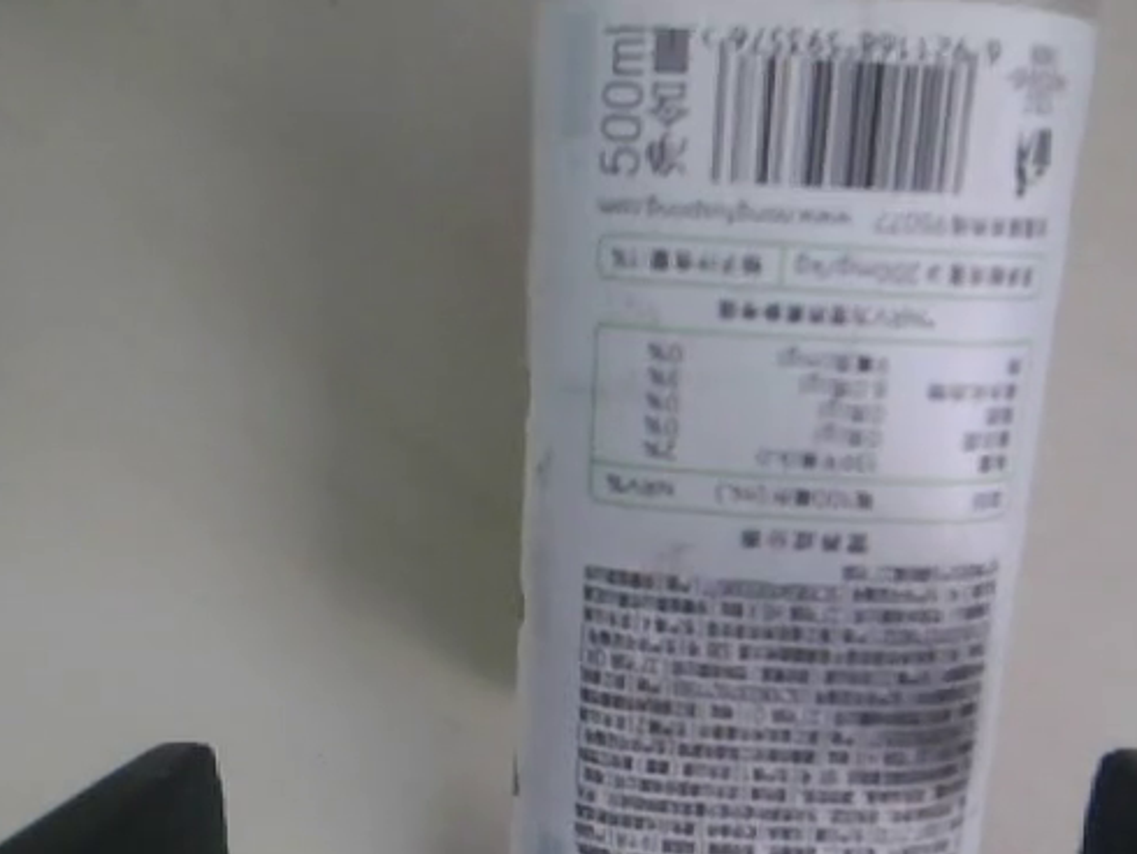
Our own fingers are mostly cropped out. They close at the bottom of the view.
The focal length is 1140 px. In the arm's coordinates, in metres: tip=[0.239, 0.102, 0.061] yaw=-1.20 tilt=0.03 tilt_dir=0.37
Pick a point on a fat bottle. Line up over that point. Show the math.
Fat bottle: pixel (773, 465)
Spot straight below the gripper: (665, 781)
Offset right in the image ≈ 0.011 m
Offset up in the image ≈ 0.037 m
Image right, in the arm's axes = (cos(yaw), sin(yaw)) = (cos(-1.20), sin(-1.20)) = (0.362, -0.932)
Image up, in the arm's axes = (-sin(yaw), cos(yaw)) = (0.932, 0.362)
Move = offset right * image right + offset up * image up = 0.011 * (0.362, -0.932) + 0.037 * (0.932, 0.362) = (0.038, 0.003) m
Goal = tip + move = (0.239, 0.102) + (0.038, 0.003) = (0.277, 0.105) m
Distance to move = sqrt(0.038^2 + 0.003^2) = 0.038 m
Lined up already (within 0.02 m)? 0.038 >= 0.02, so no
